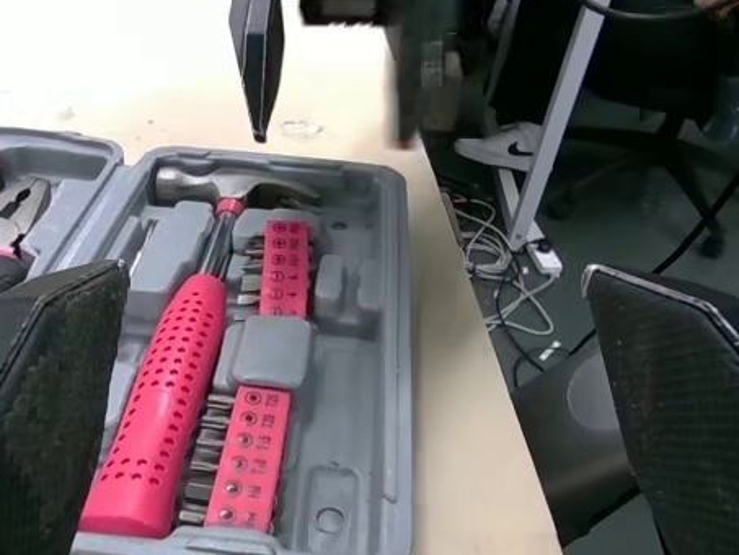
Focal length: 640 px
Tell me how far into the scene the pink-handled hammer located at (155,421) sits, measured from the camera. 17.1 centimetres
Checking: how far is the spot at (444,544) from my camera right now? 17.1 centimetres
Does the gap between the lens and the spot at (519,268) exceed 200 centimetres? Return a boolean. false
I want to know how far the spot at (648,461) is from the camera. 8.4 centimetres
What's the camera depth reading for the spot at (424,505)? 18.0 centimetres
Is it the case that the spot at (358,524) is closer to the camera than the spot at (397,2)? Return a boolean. true
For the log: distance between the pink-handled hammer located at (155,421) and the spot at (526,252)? 119.8 centimetres
